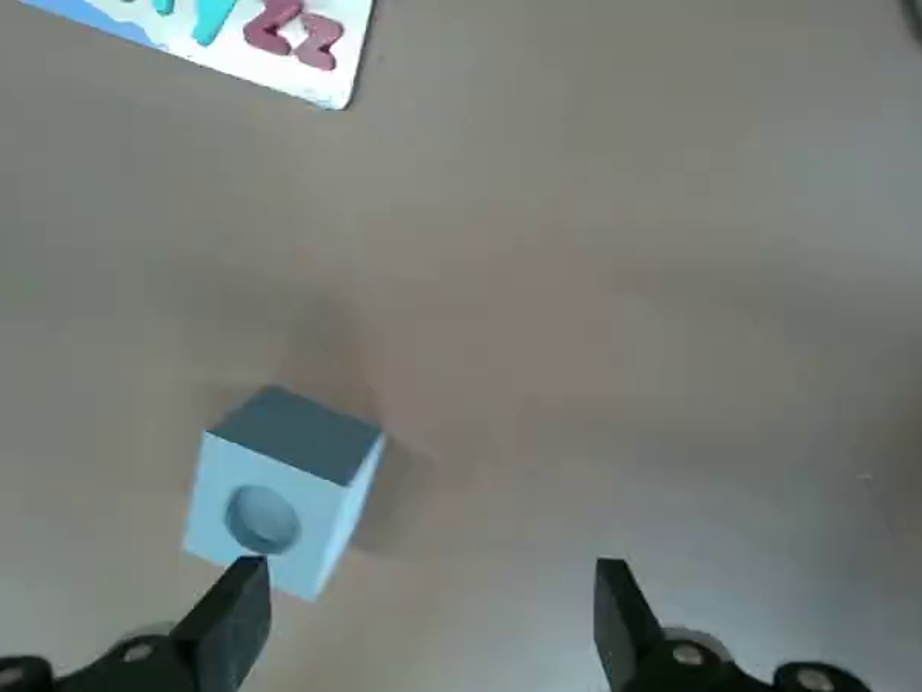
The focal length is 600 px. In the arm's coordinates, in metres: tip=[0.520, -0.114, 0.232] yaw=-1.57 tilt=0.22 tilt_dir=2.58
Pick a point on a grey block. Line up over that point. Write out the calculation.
Grey block: pixel (280, 492)
Where the gripper would land: (505, 341)
Gap right in the picture ≈ -0.126 m
Gap up in the picture ≈ -0.077 m
Picture right, in the arm's axes = (cos(yaw), sin(yaw)) = (cos(-1.57), sin(-1.57)) = (0.001, -1.000)
Picture up, in the arm's axes = (-sin(yaw), cos(yaw)) = (1.000, 0.001)
Move = gap right × picture right + gap up × picture up = -0.126 × (0.001, -1.000) + (-0.077) × (1.000, 0.001) = (-0.077, 0.126) m
New position = tip + move = (0.520, -0.114) + (-0.077, 0.126) = (0.443, 0.012) m
Length of the move = √((-0.077)² + 0.126²) = 0.148 m
Already lined up (within 0.02 m)? 0.148 ≥ 0.02, so no
